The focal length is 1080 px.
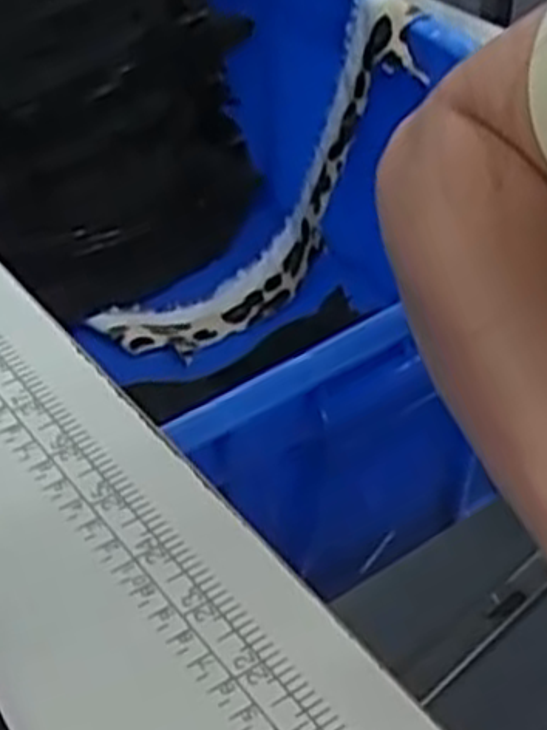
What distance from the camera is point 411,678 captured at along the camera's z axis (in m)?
0.953

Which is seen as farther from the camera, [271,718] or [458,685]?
[458,685]

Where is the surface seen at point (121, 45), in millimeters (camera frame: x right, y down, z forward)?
(-93, -193, 707)

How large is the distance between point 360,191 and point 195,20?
15.5cm

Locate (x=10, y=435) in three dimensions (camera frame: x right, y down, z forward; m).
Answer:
(-0.082, 0.023, 0.343)

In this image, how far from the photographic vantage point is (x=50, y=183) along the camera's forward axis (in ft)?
2.381

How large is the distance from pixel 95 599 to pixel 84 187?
486mm

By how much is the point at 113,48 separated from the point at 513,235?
415mm

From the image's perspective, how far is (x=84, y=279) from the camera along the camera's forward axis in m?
0.768

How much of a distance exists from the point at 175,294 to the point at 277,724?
54.6cm

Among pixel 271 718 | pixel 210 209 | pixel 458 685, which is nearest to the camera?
pixel 271 718

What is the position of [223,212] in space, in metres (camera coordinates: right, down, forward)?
(-0.036, -0.108, 0.814)

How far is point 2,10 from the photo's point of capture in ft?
2.133

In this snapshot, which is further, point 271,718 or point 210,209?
point 210,209

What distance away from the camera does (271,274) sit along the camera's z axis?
771mm

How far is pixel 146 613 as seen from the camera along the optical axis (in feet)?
0.959

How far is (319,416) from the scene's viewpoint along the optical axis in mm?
454

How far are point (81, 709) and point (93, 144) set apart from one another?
1.706 ft

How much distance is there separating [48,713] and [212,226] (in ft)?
1.889

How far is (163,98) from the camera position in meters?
0.752

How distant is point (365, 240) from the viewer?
742 mm

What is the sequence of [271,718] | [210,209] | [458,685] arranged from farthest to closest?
[458,685] → [210,209] → [271,718]
